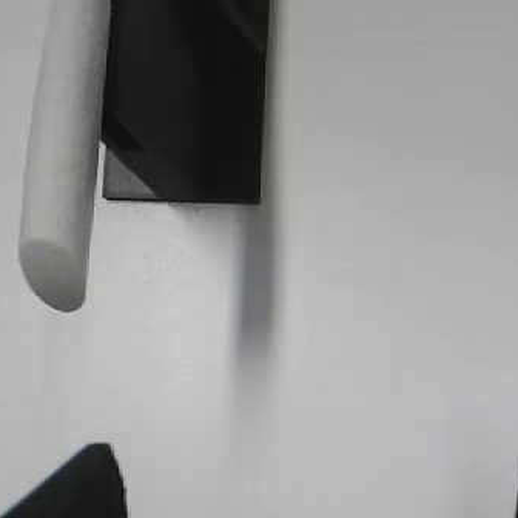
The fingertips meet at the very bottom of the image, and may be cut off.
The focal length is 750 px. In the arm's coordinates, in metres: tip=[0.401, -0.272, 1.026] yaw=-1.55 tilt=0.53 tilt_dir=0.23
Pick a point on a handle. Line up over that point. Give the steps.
Handle: at (65, 153)
Where the gripper would land: (377, 440)
Gap right in the image ≈ -0.088 m
Gap up in the image ≈ 0.093 m
Image right, in the arm's axes = (cos(yaw), sin(yaw)) = (cos(-1.55), sin(-1.55)) = (0.021, -1.000)
Image up, in the arm's axes = (-sin(yaw), cos(yaw)) = (1.000, 0.021)
Move = gap right * image right + gap up * image up = -0.088 * (0.021, -1.000) + 0.093 * (1.000, 0.021) = (0.091, 0.090) m
Goal = tip + move = (0.401, -0.272) + (0.091, 0.090) = (0.492, -0.182) m
Length of the move = sqrt(0.091^2 + 0.090^2) = 0.128 m
Lined up already (within 0.02 m)? 0.128 >= 0.02, so no
